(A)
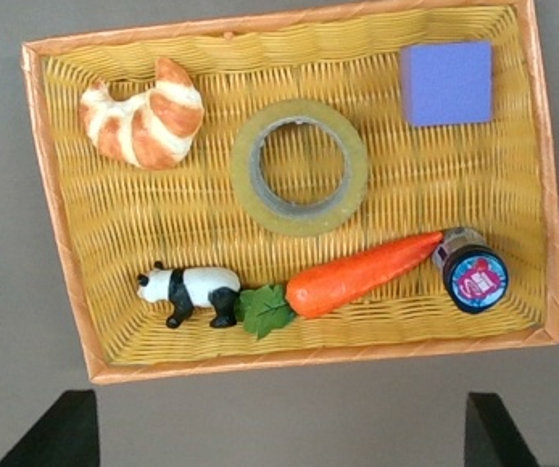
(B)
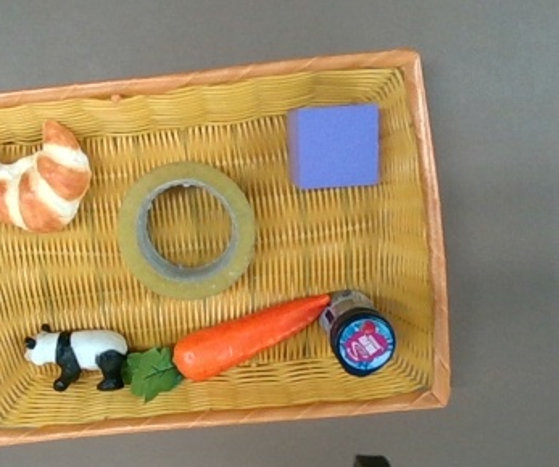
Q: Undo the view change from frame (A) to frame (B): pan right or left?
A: Left.
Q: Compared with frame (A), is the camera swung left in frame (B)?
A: No.
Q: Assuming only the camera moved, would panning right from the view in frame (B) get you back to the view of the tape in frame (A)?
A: No.
